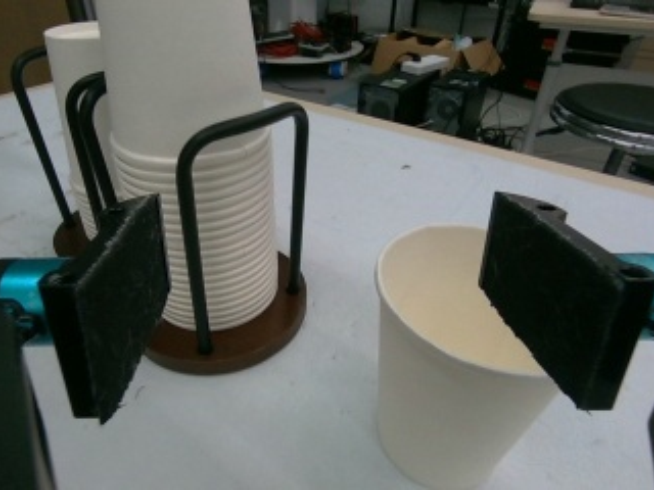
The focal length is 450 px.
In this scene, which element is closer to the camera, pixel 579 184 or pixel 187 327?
pixel 187 327

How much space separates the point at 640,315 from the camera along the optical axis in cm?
7.1

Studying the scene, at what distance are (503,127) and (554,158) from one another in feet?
0.957

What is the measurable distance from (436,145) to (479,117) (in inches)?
62.58

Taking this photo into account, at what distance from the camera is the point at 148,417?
0.205 metres

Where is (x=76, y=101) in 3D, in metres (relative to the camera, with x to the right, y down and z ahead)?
(-0.128, -0.074, 0.215)

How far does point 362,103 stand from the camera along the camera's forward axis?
5.486 ft

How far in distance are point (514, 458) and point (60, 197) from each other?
1.016ft

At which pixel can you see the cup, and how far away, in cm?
(444, 407), 15.2 cm

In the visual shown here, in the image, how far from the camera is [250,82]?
0.184 m

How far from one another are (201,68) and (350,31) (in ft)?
11.280

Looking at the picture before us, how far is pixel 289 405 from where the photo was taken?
0.709 feet

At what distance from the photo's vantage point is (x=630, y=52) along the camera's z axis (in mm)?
1830

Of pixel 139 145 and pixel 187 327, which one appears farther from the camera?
pixel 187 327

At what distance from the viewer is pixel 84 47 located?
0.731ft

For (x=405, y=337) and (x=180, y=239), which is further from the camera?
(x=180, y=239)

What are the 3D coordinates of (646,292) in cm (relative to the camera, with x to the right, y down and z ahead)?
(4.7, 0.7, 7.0)

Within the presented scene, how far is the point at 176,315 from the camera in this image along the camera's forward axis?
0.232 metres
